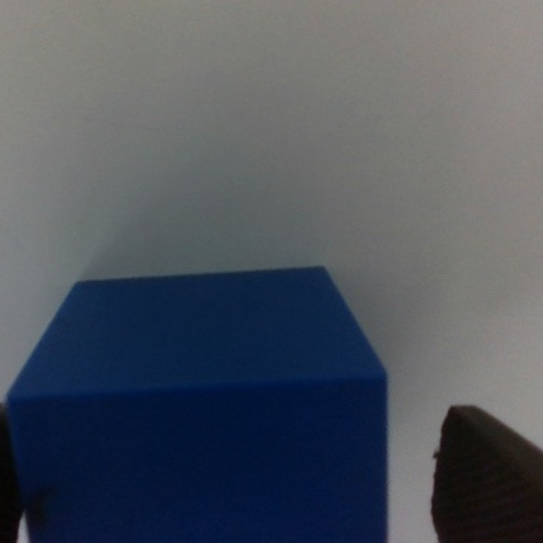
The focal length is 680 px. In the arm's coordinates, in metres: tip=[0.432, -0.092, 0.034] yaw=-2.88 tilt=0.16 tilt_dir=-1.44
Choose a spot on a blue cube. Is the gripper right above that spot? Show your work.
Blue cube: pixel (195, 400)
Going straight down, the gripper lands at: (226, 458)
Offset right in the image ≈ -0.005 m
Offset up in the image ≈ 0.020 m
Image right, in the arm's axes = (cos(yaw), sin(yaw)) = (cos(-2.88), sin(-2.88)) = (-0.966, -0.259)
Image up, in the arm's axes = (-sin(yaw), cos(yaw)) = (0.259, -0.966)
Move = offset right × image right + offset up × image up = -0.005 × (-0.966, -0.259) + 0.020 × (0.259, -0.966) = (0.010, -0.018) m
New position = tip + move = (0.432, -0.092) + (0.010, -0.018) = (0.442, -0.110) m
Distance to move = √(0.010² + (-0.018)²) = 0.021 m
Lined up (within 0.02 m)? 0.021 ≥ 0.02, so no
